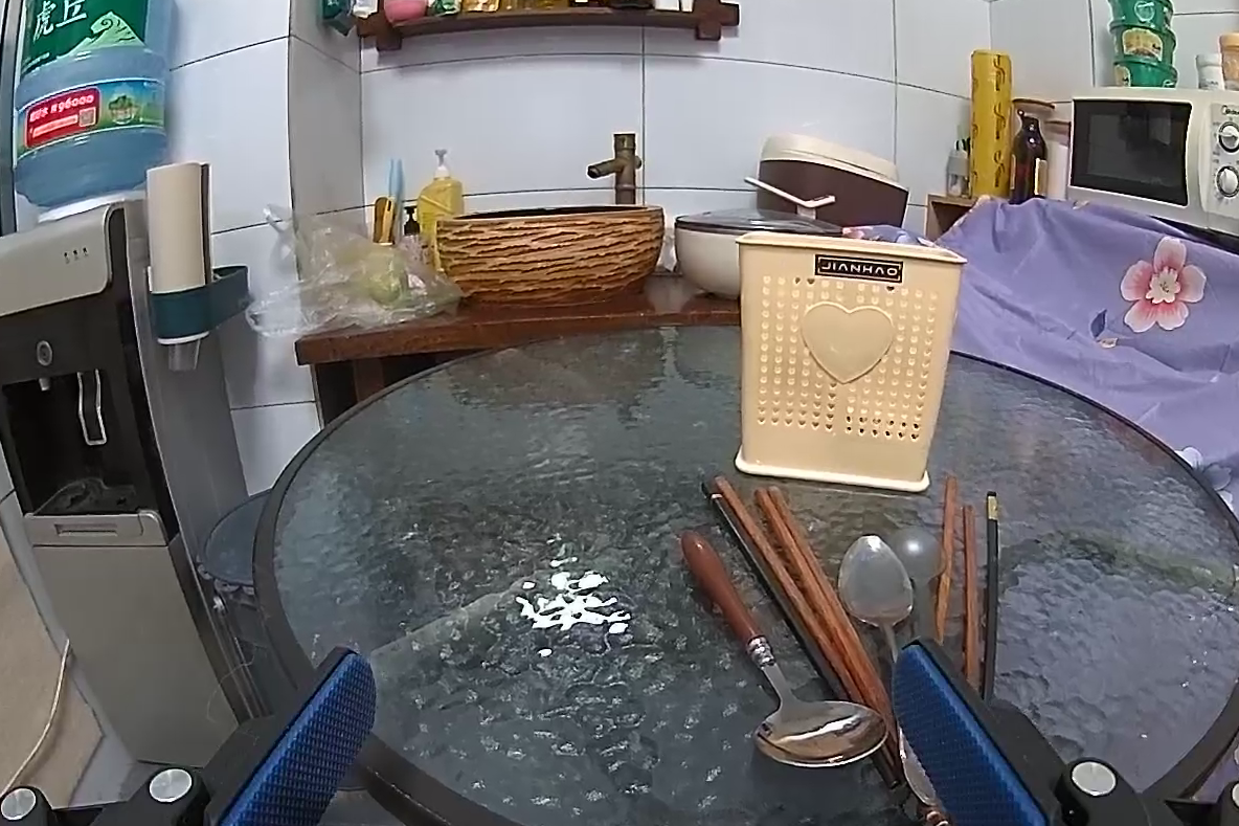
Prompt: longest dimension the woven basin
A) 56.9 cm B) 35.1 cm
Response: B

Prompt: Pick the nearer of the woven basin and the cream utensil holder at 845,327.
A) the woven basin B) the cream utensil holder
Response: B

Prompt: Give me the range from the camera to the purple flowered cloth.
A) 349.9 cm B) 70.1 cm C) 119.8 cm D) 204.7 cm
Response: B

